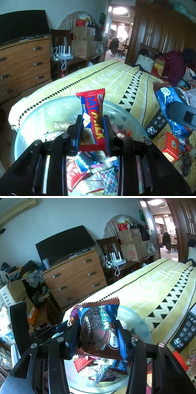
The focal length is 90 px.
Distance to the spot at pixel column 55, row 68 exceeds distance to the spot at pixel column 98, row 87 by how much?
1. 127.6 cm
2. 64.5 cm
2
Who's closer to the camera, the spot at pixel column 26, row 129 or the red-and-blue oat-milk chocolate bar wrapper at column 93, row 111?
1. the red-and-blue oat-milk chocolate bar wrapper at column 93, row 111
2. the spot at pixel column 26, row 129
1
How much further away from here is the spot at pixel column 33, row 105 than the spot at pixel column 56, row 128?
1. 27.0 cm
2. 12.7 cm
2
distance camera the spot at pixel column 29, row 116
1. 6.6 cm
2. 3.9 cm
3. 19.2 cm
4. 11.3 cm
3
quick q: the spot at pixel column 16, row 89 under 34 cm from the cam?
1. Yes
2. No
2
How far apart, point to point, are the spot at pixel column 29, row 116 and the red-and-blue oat-milk chocolate bar wrapper at column 93, row 111?
1. 13.4 cm
2. 19.6 cm
2
